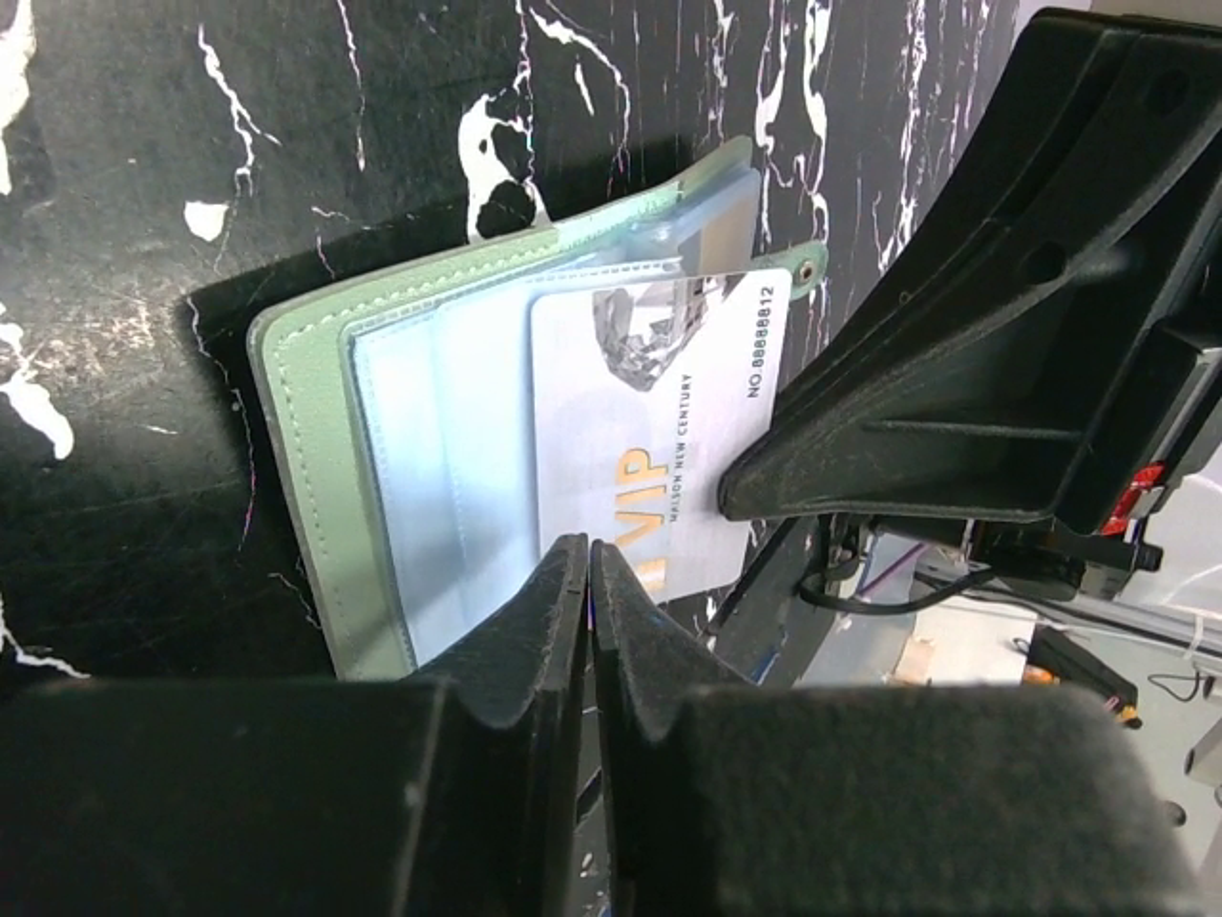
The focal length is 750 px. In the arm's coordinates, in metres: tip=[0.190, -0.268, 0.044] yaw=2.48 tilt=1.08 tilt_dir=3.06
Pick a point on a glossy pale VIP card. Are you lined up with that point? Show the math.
Glossy pale VIP card: pixel (655, 373)
Where the gripper would land if it went straight down: (521, 535)
Error right in the image ≈ 0.016 m
Error up in the image ≈ 0.034 m
Image right, in the arm's axes = (cos(yaw), sin(yaw)) = (cos(2.48), sin(2.48)) = (-0.789, 0.614)
Image up, in the arm's axes = (-sin(yaw), cos(yaw)) = (-0.614, -0.789)
Move = error right × image right + error up × image up = 0.016 × (-0.789, 0.614) + 0.034 × (-0.614, -0.789) = (-0.034, -0.017) m
Target = tip + move = (0.190, -0.268) + (-0.034, -0.017) = (0.156, -0.285) m
Length of the move = √((-0.034)² + (-0.017)²) = 0.038 m
Lined up (within 0.02 m)? 0.038 ≥ 0.02, so no
